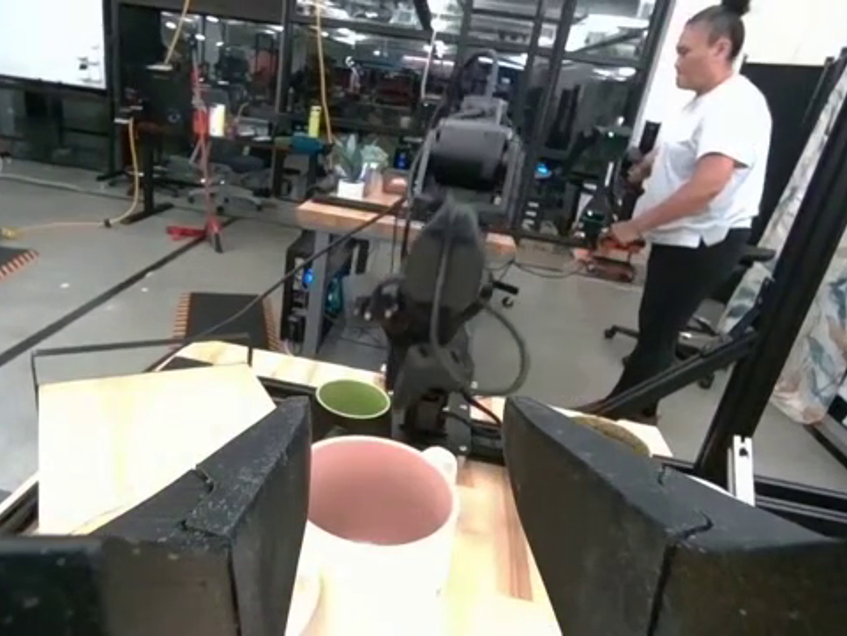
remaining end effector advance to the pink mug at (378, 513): 19.8 centimeters
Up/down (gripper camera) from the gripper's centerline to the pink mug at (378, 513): Down
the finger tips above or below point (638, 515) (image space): Above
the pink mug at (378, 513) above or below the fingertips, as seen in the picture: Below
